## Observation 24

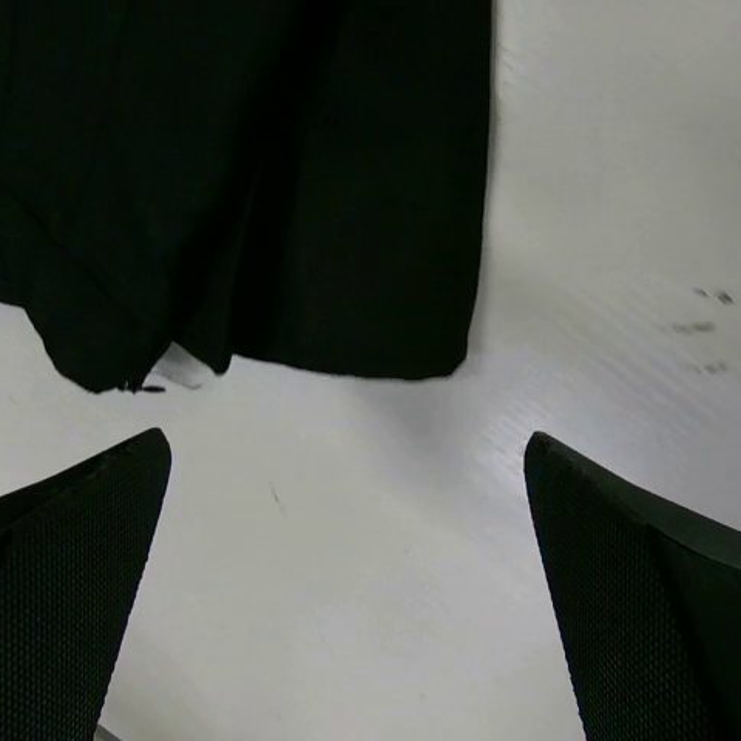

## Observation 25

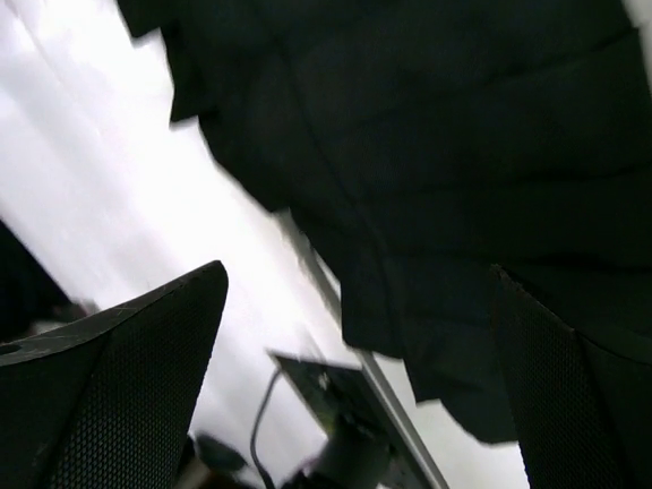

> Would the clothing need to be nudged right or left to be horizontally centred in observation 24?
right
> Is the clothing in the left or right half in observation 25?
right
